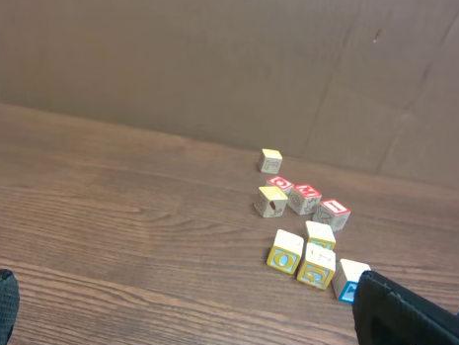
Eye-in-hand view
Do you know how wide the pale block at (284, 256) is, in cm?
2.9 cm
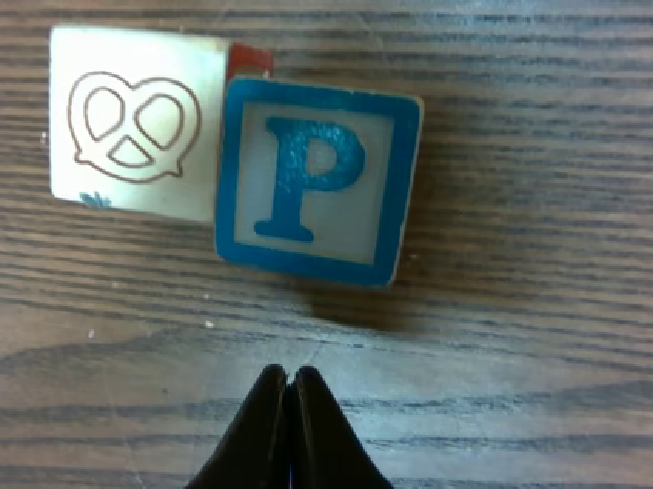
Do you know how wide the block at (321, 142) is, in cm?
2.9 cm
